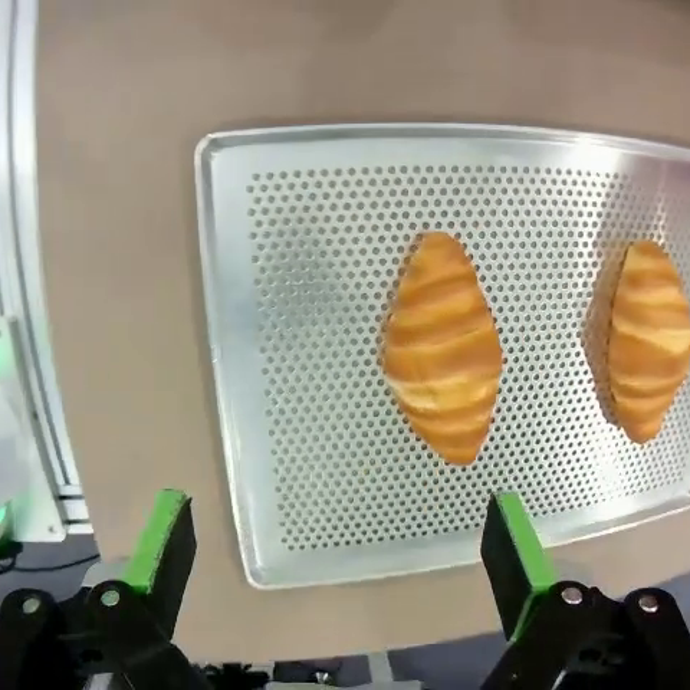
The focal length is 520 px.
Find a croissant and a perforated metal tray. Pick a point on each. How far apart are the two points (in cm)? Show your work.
Croissant: at (442, 351), depth ≈ 28.6 cm
Perforated metal tray: at (314, 212), depth ≈ 30.4 cm
Difference in the image plane ≈ 11.1 cm
Depth difference = 30.4 - 28.6 = 1.8 cm
Total distance = √(difference in the image plane² + depth difference²) = √(11.1² + 1.8²) = 11.2 cm
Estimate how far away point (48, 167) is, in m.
0.280
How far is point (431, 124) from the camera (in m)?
0.289
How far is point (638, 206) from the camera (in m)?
0.323
